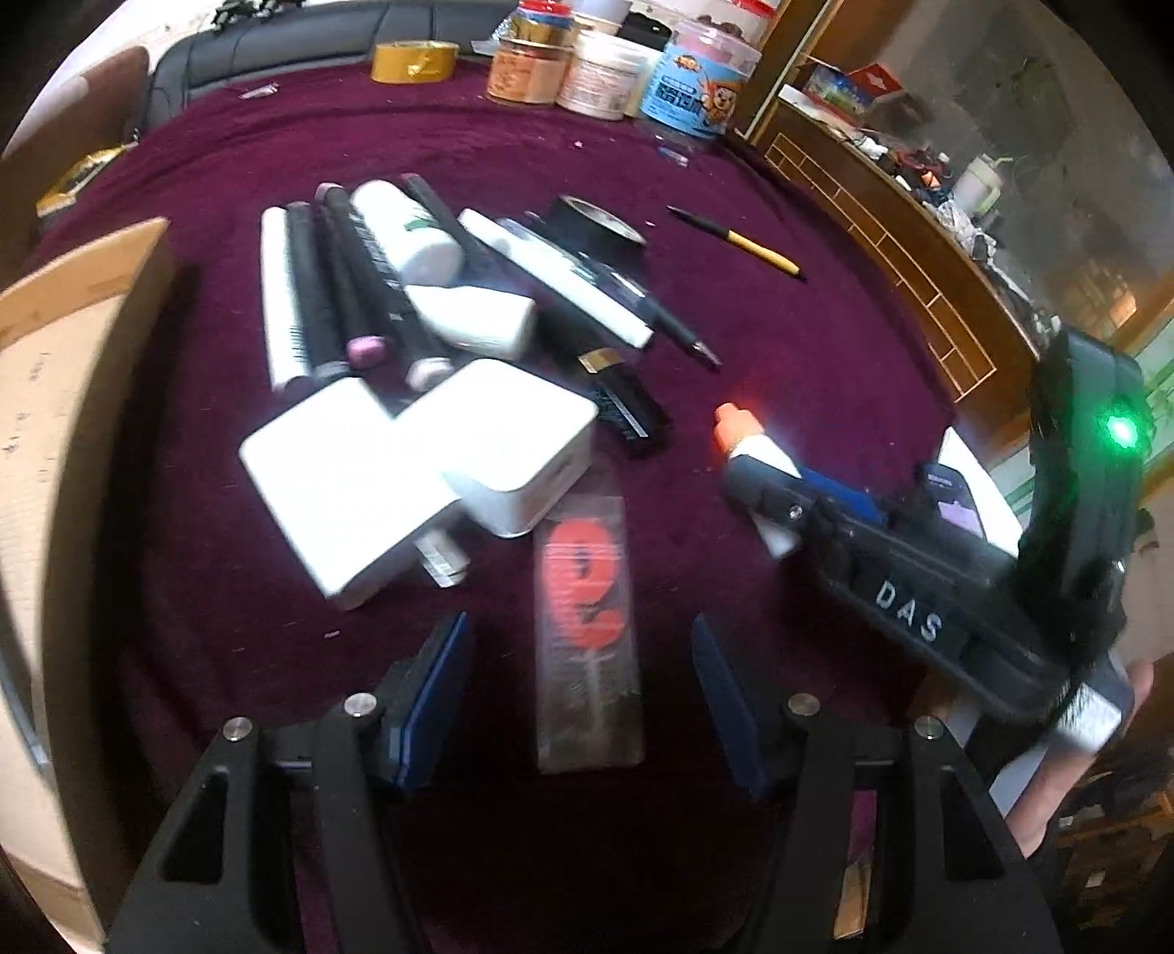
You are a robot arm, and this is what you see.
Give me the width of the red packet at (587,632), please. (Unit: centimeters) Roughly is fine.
3
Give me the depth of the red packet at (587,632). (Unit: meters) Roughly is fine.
0.13
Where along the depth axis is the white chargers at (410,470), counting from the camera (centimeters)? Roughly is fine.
12
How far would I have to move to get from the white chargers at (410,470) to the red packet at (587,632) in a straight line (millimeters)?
70
